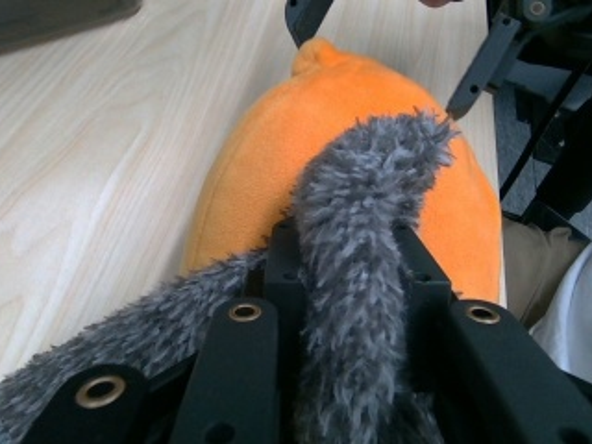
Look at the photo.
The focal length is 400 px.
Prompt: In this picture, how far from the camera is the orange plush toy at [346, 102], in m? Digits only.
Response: 0.124

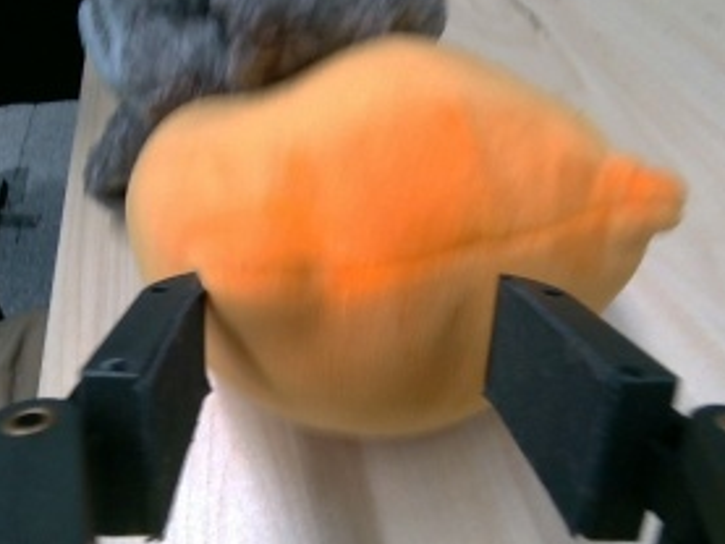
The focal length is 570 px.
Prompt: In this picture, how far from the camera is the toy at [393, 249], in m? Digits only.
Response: 0.103

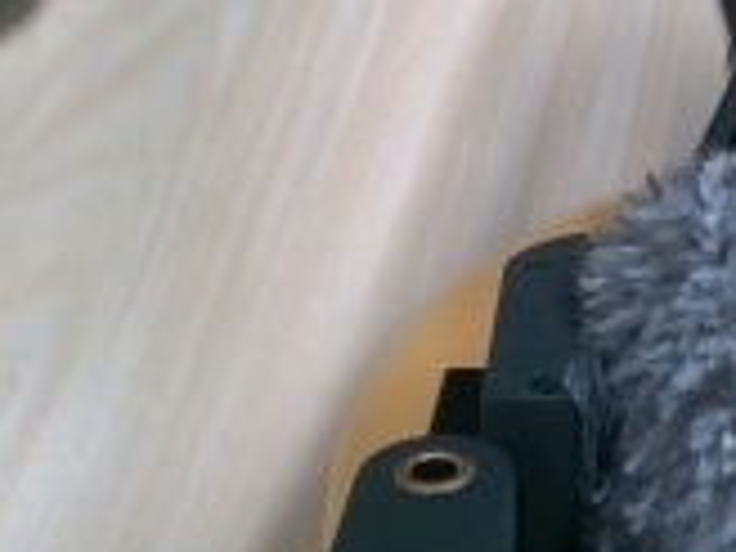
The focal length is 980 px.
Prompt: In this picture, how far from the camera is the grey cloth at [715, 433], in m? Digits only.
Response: 0.077

